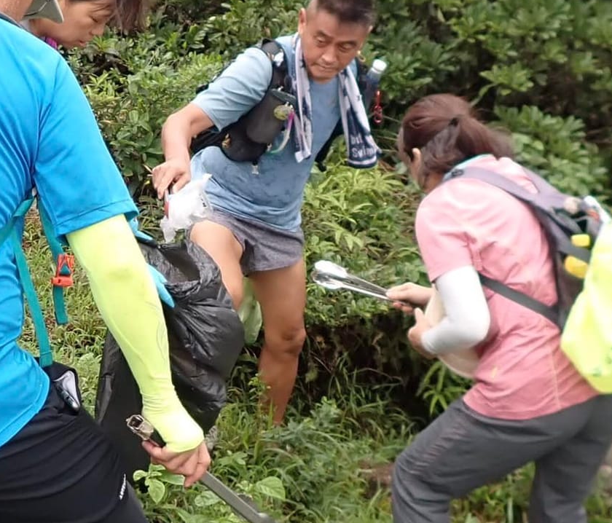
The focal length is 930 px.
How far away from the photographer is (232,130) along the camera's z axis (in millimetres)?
3254

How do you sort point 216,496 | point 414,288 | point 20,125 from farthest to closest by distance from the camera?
point 414,288 → point 216,496 → point 20,125

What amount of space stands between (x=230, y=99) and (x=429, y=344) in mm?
1138

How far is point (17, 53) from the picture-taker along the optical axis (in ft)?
5.18

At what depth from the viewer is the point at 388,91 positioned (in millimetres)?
5166

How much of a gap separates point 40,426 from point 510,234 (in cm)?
138

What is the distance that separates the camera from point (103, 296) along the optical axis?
170cm

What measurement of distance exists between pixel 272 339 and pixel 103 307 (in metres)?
1.97

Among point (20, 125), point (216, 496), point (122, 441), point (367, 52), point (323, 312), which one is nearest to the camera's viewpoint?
point (20, 125)

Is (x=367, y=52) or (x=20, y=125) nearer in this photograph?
(x=20, y=125)

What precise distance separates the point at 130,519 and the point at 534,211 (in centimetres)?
138

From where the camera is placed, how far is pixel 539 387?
8.32 ft

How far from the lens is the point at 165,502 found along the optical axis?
2.79 m

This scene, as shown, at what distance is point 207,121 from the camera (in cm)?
315

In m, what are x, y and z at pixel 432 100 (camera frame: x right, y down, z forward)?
(0.40, -0.50, 2.88)

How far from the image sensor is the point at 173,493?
2871mm

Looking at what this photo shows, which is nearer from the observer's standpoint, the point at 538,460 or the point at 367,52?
the point at 538,460

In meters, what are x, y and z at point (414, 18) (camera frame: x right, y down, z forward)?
(0.64, -1.41, 5.36)

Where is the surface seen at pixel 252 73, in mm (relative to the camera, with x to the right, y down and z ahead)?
(-175, -634, 3153)

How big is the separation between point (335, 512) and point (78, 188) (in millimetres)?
2220

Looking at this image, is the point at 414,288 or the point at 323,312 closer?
the point at 414,288

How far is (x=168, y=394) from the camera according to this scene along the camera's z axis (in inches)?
71.1

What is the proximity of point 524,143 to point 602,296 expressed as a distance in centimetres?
247
